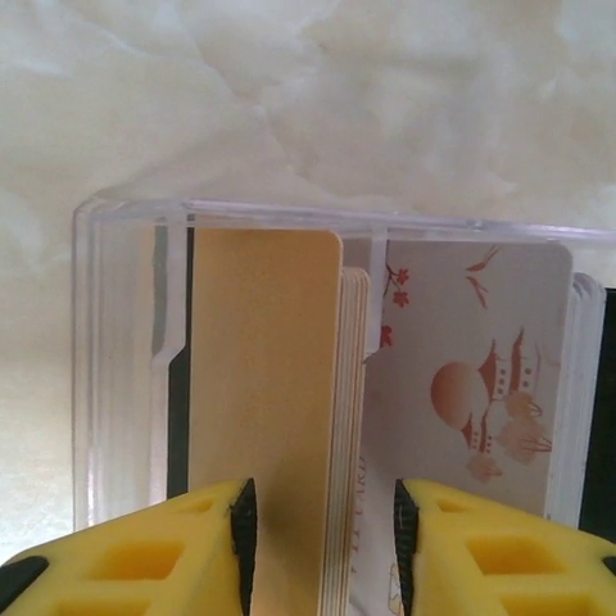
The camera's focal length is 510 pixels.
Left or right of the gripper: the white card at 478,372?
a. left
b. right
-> b
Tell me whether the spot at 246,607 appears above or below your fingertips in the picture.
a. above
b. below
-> b
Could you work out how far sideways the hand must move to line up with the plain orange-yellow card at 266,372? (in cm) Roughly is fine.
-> left by 1 cm
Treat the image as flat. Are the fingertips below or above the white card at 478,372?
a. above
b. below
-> b
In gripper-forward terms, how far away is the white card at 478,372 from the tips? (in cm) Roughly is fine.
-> 1 cm
